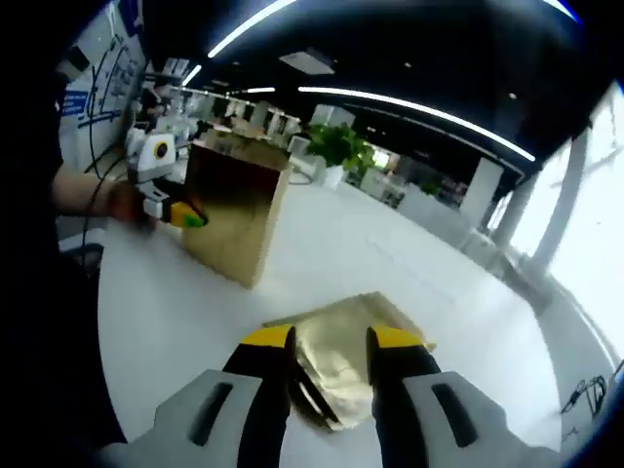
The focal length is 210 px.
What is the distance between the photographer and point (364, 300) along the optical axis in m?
0.242

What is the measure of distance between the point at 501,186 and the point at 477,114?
2.861 m

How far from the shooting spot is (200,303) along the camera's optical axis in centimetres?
18.9

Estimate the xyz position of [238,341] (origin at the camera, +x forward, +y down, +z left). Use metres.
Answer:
(0.173, 0.107, 0.090)

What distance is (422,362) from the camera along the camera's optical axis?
65 mm

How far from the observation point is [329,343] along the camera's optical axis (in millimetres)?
172

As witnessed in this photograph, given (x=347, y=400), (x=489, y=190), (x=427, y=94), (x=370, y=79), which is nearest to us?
(x=347, y=400)

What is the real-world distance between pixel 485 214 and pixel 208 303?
6.301 metres

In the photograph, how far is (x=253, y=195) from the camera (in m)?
0.199

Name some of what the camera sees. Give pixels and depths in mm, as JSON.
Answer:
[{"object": "box", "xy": [234, 219], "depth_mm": 213}]

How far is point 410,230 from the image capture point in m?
0.886

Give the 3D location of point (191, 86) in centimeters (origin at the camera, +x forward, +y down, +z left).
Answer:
(358.7, -403.7, 371.6)

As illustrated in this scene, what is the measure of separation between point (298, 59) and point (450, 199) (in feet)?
16.788

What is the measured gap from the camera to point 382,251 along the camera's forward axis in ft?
1.745

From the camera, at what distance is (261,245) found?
0.221 m

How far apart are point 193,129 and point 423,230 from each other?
1.255 meters

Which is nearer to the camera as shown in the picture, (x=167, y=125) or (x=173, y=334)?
(x=173, y=334)
